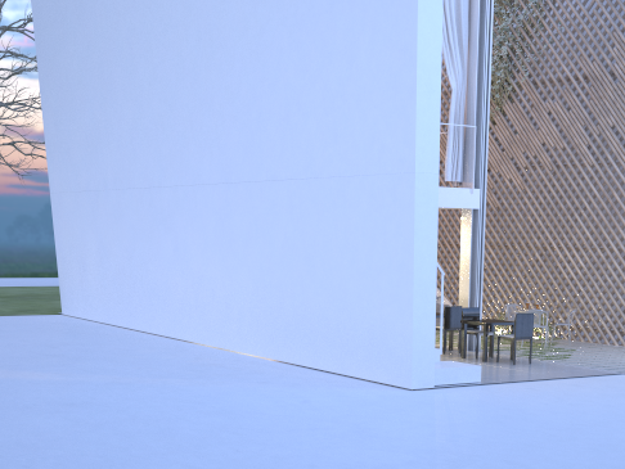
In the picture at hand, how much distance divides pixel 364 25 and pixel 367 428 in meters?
3.08

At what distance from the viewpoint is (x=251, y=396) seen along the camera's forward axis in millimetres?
7163

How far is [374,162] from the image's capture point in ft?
25.9

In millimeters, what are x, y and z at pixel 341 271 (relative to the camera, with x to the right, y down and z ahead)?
(208, 265, 8274)

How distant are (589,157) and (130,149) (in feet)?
14.9

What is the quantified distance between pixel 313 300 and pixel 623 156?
396 cm

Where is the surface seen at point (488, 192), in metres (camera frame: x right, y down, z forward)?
(1.91, -0.45, 12.42)

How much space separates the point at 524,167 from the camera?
12019 mm

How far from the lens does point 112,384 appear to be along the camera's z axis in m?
7.68

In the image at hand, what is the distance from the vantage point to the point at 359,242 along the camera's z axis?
806cm

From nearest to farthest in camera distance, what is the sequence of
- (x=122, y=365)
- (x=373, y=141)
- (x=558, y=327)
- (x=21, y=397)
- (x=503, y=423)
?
(x=503, y=423) < (x=21, y=397) < (x=373, y=141) < (x=122, y=365) < (x=558, y=327)

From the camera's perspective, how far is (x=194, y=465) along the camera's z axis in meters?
4.93

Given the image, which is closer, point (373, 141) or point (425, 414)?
point (425, 414)

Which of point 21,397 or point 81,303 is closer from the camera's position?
point 21,397

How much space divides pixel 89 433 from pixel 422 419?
188 centimetres

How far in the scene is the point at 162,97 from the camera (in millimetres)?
10979

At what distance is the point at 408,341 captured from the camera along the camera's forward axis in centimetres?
752

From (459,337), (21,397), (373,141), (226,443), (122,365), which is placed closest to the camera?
(226,443)

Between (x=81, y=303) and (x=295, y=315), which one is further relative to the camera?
(x=81, y=303)

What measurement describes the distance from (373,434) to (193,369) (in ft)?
10.3

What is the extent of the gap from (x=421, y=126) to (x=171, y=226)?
13.4ft

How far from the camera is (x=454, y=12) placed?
10.1 m

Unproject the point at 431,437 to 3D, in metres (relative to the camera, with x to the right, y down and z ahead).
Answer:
(0.62, 1.01, 5.67)
